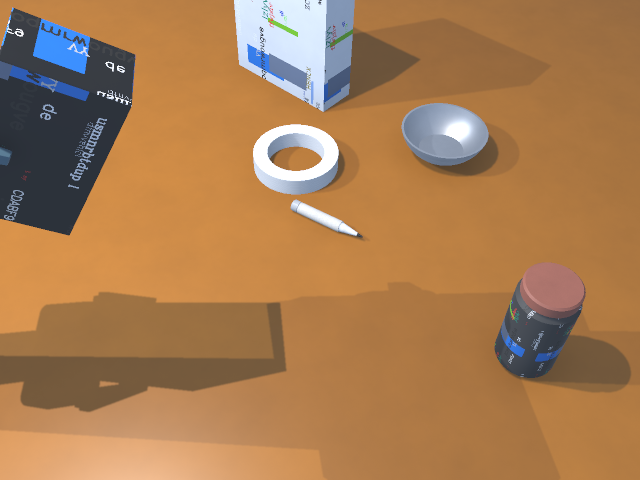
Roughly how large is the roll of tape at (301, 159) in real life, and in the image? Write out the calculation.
Actual size ≈ 11.0 cm
Endpoints: (253, 159), (337, 159)
Apparent size = 337 - 253 = 84 px
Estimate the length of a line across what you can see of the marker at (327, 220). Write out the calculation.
Actual size ≈ 9.8 cm
Endpoints: (292, 204), (362, 237)
Apparent size = √((362 - 292)² + (237 - 204)²) = 77 px
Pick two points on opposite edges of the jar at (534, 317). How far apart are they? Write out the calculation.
Actual size ≈ 6.0 cm
Endpoints: (509, 305), (568, 334)
Apparent size = √((568 - 509)² + (334 - 305)²) = 66 px
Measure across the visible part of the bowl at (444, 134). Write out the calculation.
Actual size ≈ 11.3 cm
Endpoints: (403, 134), (487, 134)
Apparent size = 487 - 403 = 84 px
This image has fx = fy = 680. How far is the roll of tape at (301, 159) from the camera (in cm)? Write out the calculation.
Depth = focal length × actual size / apparent size = 680 × 11.0 / 84 = 89.0 cm
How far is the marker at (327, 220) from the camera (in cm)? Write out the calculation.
Depth = focal length × actual size / apparent size = 680 × 9.8 / 77 = 86.5 cm
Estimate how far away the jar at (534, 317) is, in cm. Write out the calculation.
Depth = focal length × actual size / apparent size = 680 × 6.0 / 66 = 61.8 cm
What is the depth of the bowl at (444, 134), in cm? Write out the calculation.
Depth = focal length × actual size / apparent size = 680 × 11.3 / 84 = 91.5 cm
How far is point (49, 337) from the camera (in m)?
0.735
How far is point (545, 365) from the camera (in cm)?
69.1
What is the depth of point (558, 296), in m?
0.631
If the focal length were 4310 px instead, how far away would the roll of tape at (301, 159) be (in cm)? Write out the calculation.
Depth = focal length × actual size / apparent size = 4310 × 11.0 / 84 = 564.4 cm
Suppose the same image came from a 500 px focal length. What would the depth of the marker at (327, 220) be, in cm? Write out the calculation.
Depth = focal length × actual size / apparent size = 500 × 9.8 / 77 = 63.6 cm
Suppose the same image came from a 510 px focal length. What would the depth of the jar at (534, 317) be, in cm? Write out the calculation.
Depth = focal length × actual size / apparent size = 510 × 6.0 / 66 = 46.4 cm
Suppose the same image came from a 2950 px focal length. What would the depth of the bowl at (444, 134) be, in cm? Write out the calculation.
Depth = focal length × actual size / apparent size = 2950 × 11.3 / 84 = 396.8 cm
